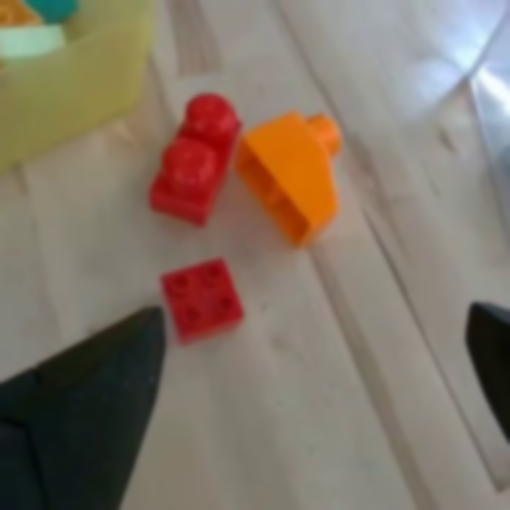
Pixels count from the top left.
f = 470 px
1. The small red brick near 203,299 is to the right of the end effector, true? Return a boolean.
False
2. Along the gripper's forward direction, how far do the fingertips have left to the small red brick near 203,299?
3.9in.
